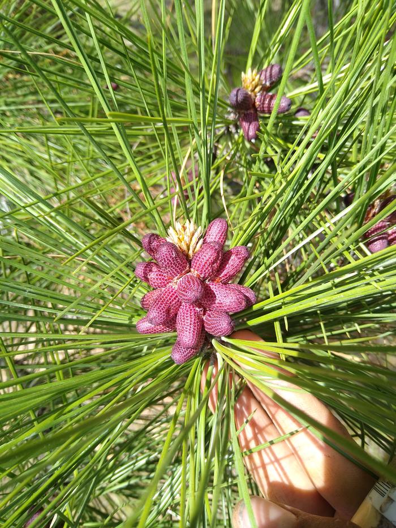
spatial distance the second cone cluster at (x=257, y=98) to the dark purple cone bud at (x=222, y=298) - 0.143 m
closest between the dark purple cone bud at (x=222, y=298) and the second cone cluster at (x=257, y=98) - the dark purple cone bud
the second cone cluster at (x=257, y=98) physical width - 0.048 m
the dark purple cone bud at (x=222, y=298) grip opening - 0.013 m
